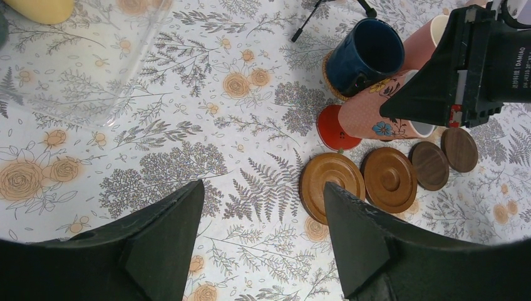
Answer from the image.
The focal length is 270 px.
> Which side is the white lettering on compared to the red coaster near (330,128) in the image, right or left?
right
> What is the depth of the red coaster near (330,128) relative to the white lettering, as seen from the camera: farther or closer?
farther
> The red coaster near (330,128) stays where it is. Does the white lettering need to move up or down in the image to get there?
down
